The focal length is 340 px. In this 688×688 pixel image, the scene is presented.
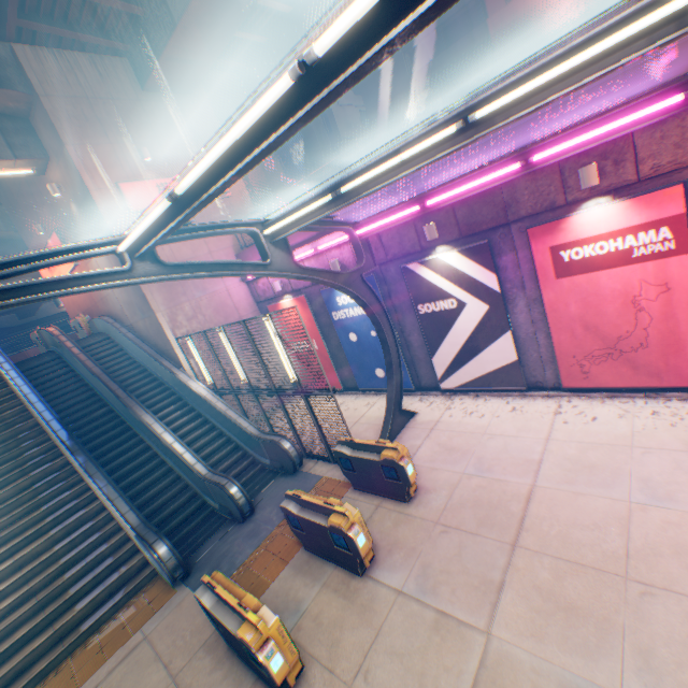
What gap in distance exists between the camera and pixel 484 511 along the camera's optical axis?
6.85 meters

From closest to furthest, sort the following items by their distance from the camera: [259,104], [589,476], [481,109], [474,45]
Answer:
[259,104] → [481,109] → [589,476] → [474,45]

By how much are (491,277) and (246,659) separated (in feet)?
30.9

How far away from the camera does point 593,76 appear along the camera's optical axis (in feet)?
11.8

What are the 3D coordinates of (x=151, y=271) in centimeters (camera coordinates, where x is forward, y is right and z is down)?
(585, -328, -123)

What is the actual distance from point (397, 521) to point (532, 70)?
7826mm

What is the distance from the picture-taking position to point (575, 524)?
5938 mm

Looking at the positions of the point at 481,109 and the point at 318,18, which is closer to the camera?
the point at 481,109

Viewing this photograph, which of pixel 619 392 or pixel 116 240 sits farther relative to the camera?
pixel 619 392

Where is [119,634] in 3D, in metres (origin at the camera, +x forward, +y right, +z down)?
(7.31, -4.76, 6.18)

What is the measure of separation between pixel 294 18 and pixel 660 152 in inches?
580

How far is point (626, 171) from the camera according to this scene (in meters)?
6.73

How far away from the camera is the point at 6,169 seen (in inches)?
476

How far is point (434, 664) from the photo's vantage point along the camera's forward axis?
482cm

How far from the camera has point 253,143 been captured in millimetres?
3236

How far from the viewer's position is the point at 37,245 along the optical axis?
1864cm

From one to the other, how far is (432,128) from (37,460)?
44.2 feet

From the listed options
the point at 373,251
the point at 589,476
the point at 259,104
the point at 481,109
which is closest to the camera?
the point at 259,104

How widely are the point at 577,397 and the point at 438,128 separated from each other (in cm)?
777

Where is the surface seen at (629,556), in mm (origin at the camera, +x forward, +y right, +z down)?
(5184, 4301, 3199)

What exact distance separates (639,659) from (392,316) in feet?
29.9

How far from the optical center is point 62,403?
1280 centimetres
